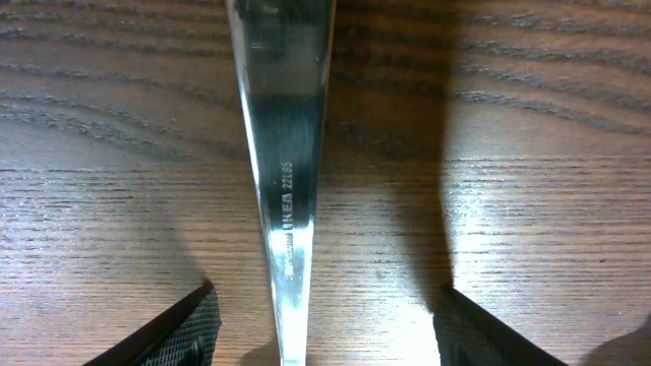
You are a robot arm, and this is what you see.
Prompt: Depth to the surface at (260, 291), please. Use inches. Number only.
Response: 3.7

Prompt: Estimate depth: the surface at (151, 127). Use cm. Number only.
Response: 7.0

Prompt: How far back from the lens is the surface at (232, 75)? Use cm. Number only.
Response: 6.5

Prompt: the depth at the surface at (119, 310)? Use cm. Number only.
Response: 9.9

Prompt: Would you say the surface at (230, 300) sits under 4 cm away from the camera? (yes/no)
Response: no

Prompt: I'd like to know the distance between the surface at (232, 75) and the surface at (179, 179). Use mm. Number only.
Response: 28

